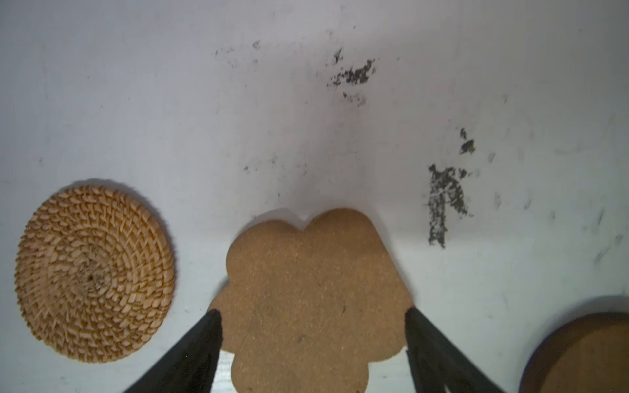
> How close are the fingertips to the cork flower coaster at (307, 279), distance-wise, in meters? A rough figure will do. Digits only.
0.04
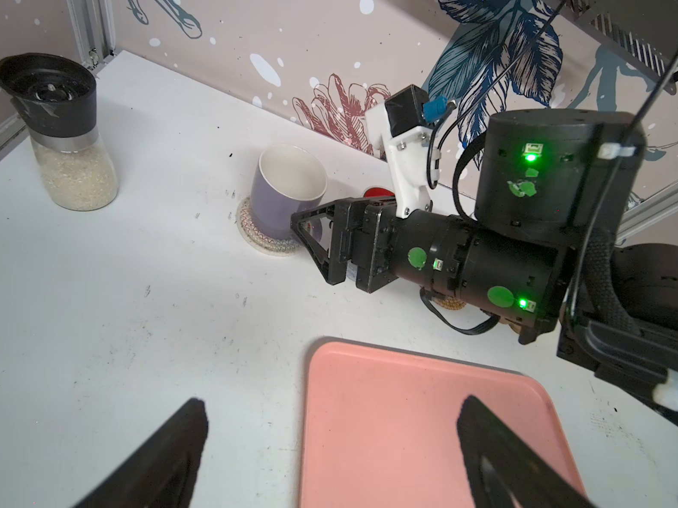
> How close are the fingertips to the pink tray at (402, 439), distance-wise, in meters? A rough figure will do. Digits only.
0.29
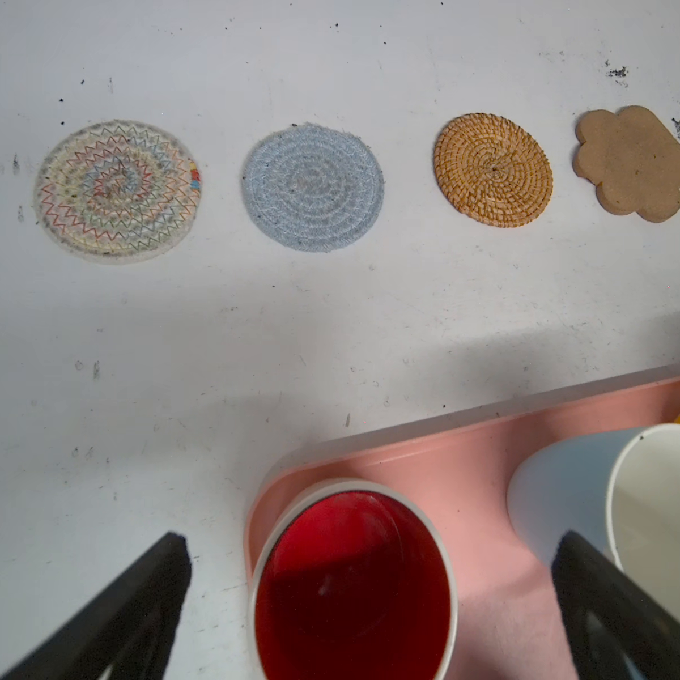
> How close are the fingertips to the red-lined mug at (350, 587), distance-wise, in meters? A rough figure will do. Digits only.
0.15
